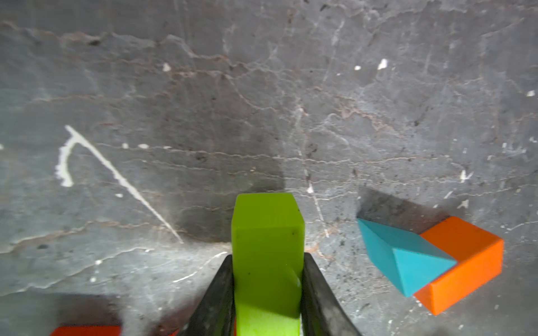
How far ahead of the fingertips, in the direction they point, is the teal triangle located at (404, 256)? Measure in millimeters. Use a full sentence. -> The forward offset of the teal triangle located at (404, 256) from the gripper's fingertips along the gripper's axis is 7 mm.
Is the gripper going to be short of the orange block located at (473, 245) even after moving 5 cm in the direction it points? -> nope
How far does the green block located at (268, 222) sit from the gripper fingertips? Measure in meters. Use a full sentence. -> The gap between the jaw tips and the green block located at (268, 222) is about 0.03 m.
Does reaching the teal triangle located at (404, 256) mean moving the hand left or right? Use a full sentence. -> Horizontally, the teal triangle located at (404, 256) is offset from the gripper to the right.
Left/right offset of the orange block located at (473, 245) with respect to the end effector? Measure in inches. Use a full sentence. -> Relative to the jaws, the side-to-side position of the orange block located at (473, 245) is 5 in right.
